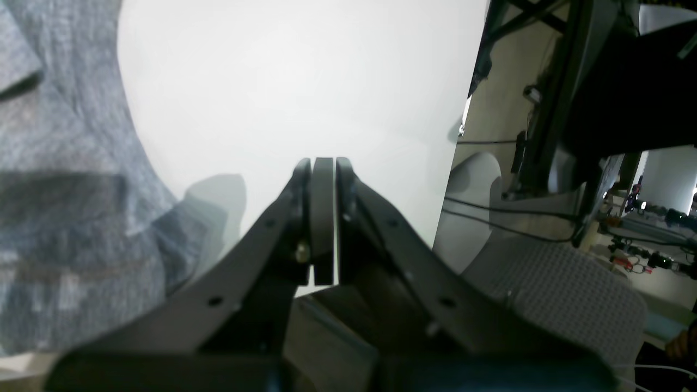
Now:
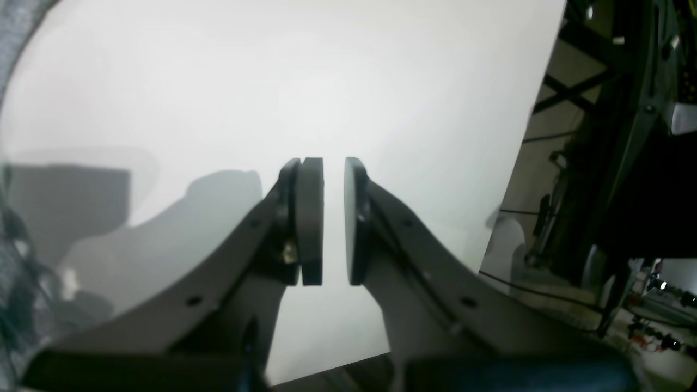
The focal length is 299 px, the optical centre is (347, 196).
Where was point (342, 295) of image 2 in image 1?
hidden
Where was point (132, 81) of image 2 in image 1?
out of view
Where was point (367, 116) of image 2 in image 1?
out of view
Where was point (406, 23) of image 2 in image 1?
out of view
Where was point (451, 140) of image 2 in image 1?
[395, 30]
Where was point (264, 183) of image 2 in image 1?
[141, 73]
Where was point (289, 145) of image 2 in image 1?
[165, 20]
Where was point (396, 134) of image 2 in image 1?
[320, 16]
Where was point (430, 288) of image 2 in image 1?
on the gripper
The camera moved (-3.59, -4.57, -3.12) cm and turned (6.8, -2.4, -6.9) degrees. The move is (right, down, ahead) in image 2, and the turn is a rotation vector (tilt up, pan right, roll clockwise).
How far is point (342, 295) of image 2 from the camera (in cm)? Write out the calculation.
Match in image 1: hidden, so can't triangulate
Depth by eye: about 25.8 cm
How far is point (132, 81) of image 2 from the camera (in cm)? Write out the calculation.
Match in image 1: out of view, so can't triangulate
Depth by eye: about 13.6 cm
